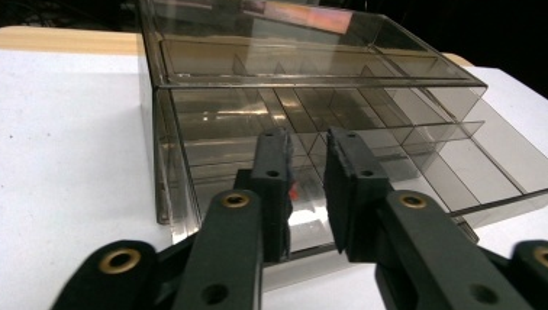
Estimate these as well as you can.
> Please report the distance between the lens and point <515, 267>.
59mm
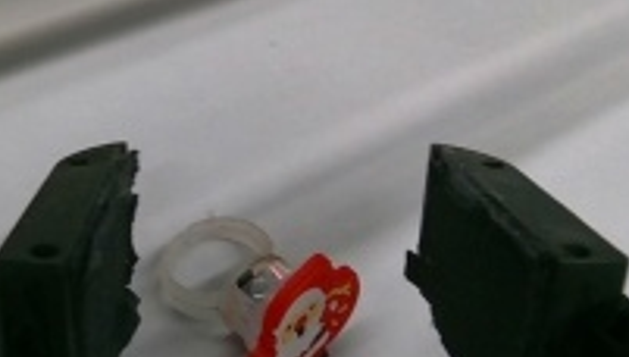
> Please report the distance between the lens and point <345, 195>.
140mm
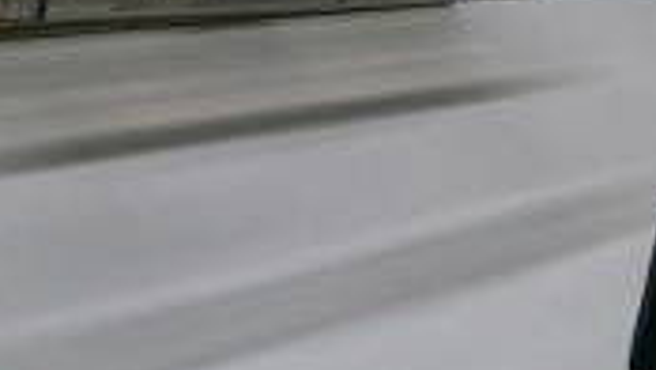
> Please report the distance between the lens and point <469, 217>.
262mm
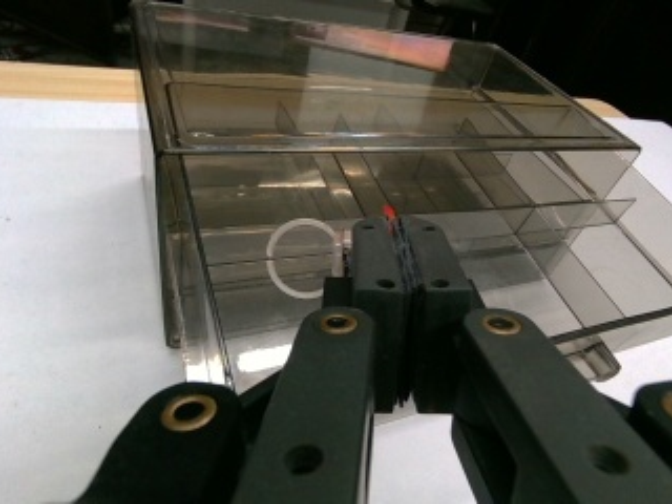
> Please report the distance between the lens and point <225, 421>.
59mm
